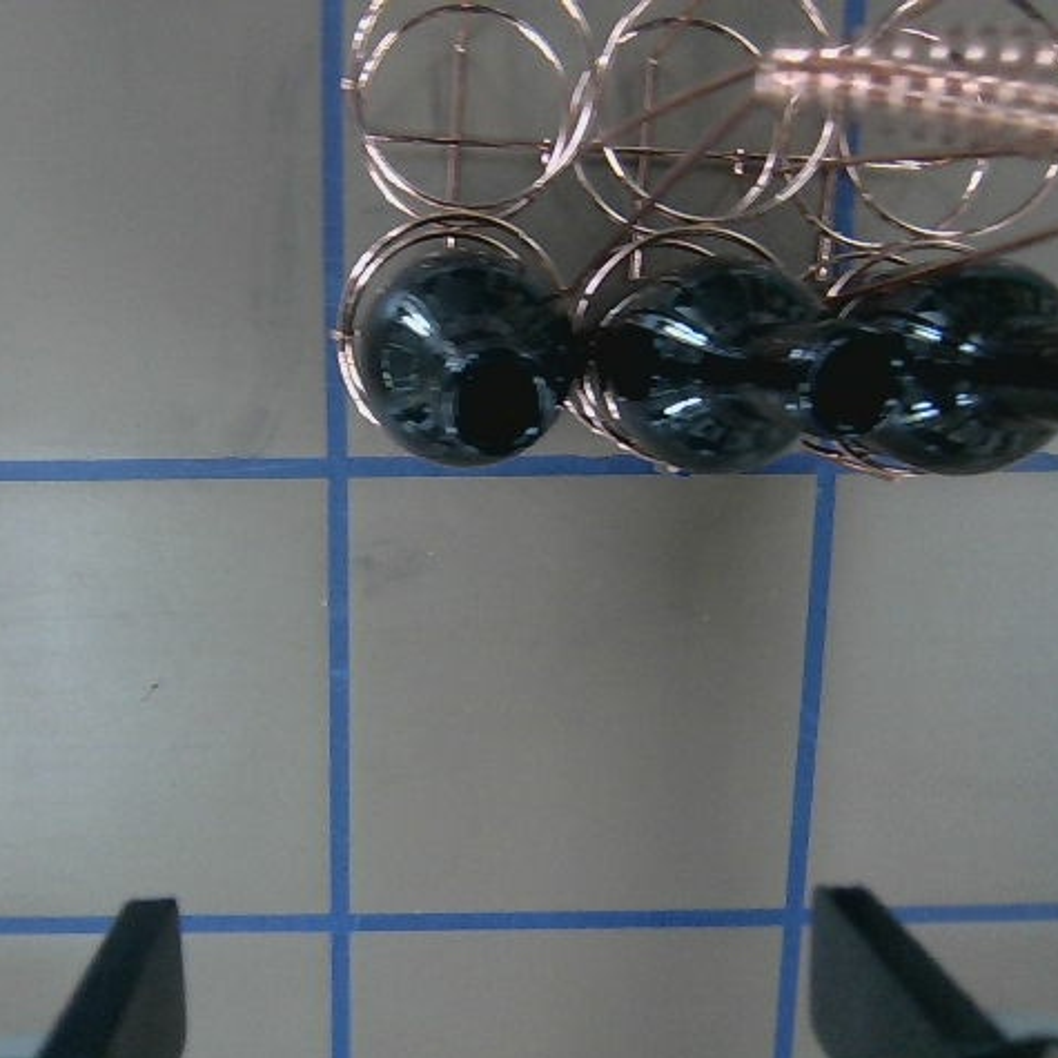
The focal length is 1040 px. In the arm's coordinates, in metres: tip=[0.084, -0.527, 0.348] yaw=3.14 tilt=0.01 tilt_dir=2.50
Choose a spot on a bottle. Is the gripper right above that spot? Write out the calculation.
Bottle: at (722, 361)
Where the gripper would land: (433, 569)
Offset right in the picture ≈ 0.084 m
Offset up in the picture ≈ 0.089 m
Picture right, in the arm's axes = (cos(yaw), sin(yaw)) = (cos(3.14), sin(3.14)) = (-1.000, 0.002)
Picture up, in the arm's axes = (-sin(yaw), cos(yaw)) = (-0.002, -1.000)
Move = offset right * picture right + offset up * picture up = 0.084 * (-1.000, 0.002) + 0.089 * (-0.002, -1.000) = (-0.084, -0.089) m
Target = tip + move = (0.084, -0.527) + (-0.084, -0.089) = (0.000, -0.616) m
Distance to move = sqrt((-0.084)^2 + (-0.089)^2) = 0.122 m
Lined up (within 0.02 m)? 0.122 >= 0.02, so no
